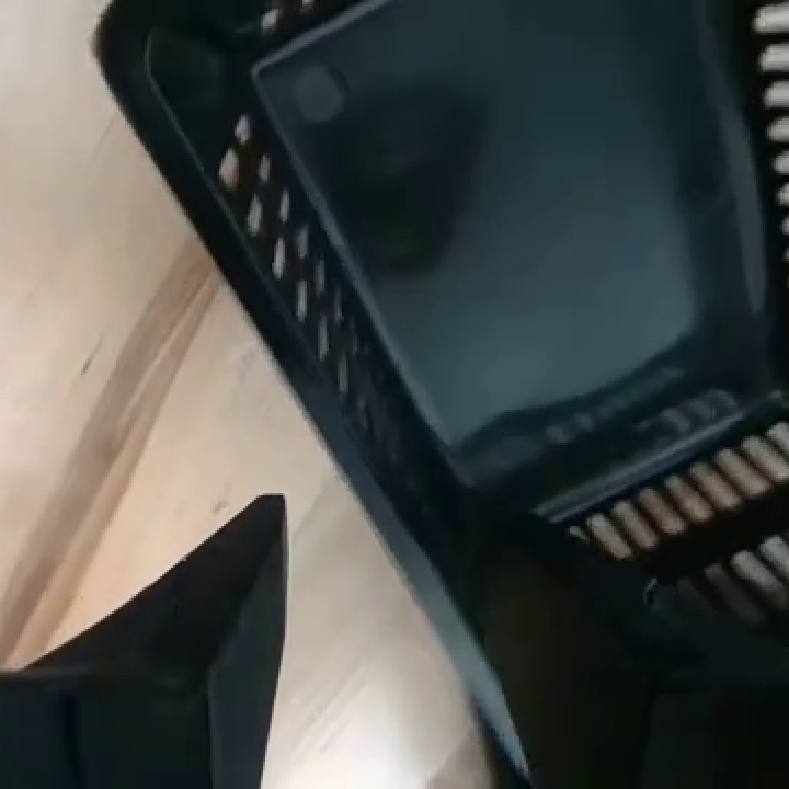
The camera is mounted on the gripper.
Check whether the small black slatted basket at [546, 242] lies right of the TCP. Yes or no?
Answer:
Yes.
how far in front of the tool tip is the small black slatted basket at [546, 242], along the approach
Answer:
6.2 centimetres more.
